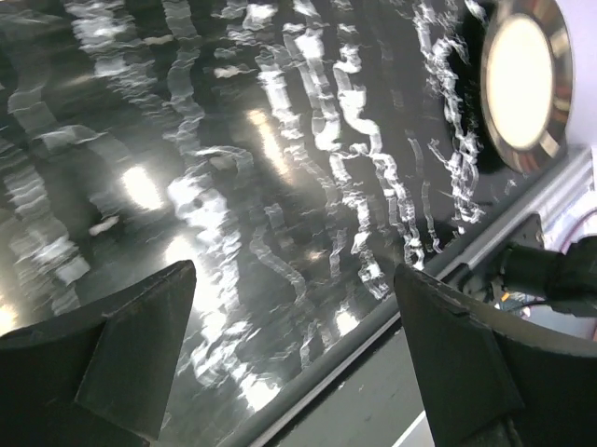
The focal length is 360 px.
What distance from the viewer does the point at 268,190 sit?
0.292 m

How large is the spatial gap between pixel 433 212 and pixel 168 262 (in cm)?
29.1

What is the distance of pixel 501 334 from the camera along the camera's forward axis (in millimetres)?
78

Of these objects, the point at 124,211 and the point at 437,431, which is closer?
the point at 437,431

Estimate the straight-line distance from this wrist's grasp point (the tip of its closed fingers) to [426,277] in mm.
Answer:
52

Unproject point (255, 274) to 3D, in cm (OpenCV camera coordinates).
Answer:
(-3.6, 3.8, 29.3)

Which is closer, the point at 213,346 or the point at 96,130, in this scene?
the point at 96,130

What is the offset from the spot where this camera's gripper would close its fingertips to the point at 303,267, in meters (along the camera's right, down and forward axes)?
(0.005, 0.016, 0.170)

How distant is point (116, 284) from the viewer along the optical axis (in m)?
0.238

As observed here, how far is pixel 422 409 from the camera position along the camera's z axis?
0.431 m

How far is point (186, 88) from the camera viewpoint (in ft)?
0.815

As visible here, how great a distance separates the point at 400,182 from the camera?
375 mm

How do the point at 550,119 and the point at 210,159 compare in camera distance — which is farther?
the point at 550,119

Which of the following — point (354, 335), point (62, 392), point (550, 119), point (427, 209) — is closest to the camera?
point (62, 392)

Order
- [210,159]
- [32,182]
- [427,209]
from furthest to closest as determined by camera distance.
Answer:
1. [427,209]
2. [210,159]
3. [32,182]

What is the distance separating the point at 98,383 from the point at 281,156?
0.776 feet

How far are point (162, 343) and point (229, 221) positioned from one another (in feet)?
0.547

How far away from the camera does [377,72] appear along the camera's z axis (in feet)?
1.120

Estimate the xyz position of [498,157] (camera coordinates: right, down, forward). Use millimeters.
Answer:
(260, -91, 473)

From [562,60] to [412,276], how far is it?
0.545 meters

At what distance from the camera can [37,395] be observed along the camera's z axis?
0.199 feet

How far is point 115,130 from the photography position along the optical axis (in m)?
0.228

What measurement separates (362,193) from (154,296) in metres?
0.265

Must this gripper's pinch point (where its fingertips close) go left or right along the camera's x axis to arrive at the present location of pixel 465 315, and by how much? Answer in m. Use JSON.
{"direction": "right", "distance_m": 0.044}

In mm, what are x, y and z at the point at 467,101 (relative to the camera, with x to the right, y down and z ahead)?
(197, -148, 423)

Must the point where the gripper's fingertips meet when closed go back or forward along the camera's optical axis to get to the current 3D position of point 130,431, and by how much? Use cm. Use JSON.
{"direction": "back", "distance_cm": 5.5}

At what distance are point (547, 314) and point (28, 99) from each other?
70.7cm
